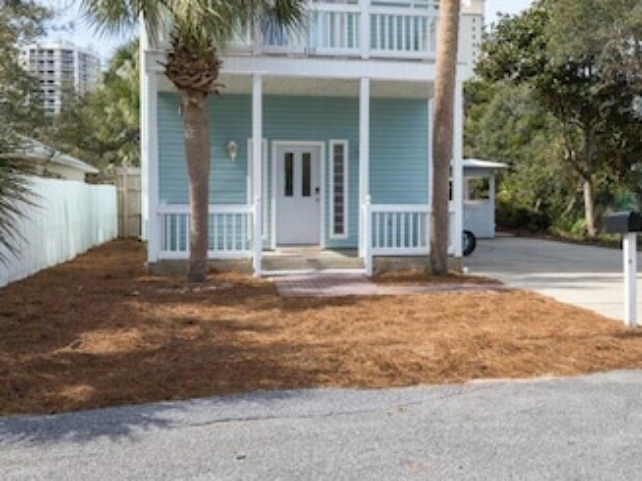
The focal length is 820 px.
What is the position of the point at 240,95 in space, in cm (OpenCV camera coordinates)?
(-148, -272, 1550)

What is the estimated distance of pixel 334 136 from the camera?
16.0m

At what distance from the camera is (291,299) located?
1072cm

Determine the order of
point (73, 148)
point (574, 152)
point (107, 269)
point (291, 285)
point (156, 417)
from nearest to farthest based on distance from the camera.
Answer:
point (156, 417) → point (291, 285) → point (107, 269) → point (574, 152) → point (73, 148)

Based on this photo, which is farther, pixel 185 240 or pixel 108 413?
pixel 185 240

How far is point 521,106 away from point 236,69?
17.8 metres

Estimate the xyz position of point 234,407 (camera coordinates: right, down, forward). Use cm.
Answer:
(-57, 112, 566)

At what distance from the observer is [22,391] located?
6.09 meters

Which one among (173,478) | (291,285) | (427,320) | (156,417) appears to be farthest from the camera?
(291,285)

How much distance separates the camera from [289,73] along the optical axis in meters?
13.5

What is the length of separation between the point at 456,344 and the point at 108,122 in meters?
32.6

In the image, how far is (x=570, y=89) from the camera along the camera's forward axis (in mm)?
24388

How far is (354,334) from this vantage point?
8133 mm

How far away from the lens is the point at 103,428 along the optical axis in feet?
17.1

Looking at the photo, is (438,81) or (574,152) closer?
(438,81)

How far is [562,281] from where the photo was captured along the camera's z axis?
42.9 feet

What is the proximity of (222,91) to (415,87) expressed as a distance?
3.48 meters

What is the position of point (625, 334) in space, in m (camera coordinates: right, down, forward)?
(3.03, 0.95, 7.89)

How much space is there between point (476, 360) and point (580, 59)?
17233mm

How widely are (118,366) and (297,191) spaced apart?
949cm

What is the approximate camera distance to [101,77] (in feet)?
119

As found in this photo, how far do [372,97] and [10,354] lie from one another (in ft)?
32.1

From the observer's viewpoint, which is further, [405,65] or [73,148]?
[73,148]
